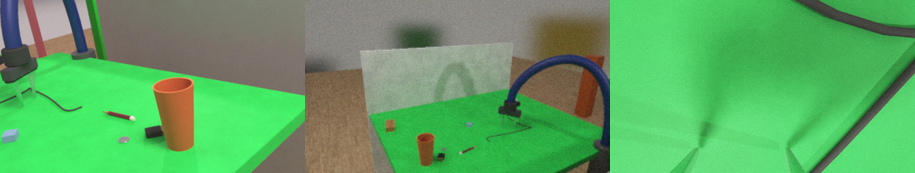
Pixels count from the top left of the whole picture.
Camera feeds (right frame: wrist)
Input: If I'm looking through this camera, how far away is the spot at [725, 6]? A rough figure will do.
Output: 4 inches
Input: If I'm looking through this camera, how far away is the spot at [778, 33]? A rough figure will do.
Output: 4 inches
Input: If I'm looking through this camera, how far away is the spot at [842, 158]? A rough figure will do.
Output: 5 inches
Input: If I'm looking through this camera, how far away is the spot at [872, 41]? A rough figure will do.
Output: 4 inches
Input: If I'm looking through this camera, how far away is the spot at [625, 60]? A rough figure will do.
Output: 4 inches
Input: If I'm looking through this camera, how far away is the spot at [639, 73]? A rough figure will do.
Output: 4 inches
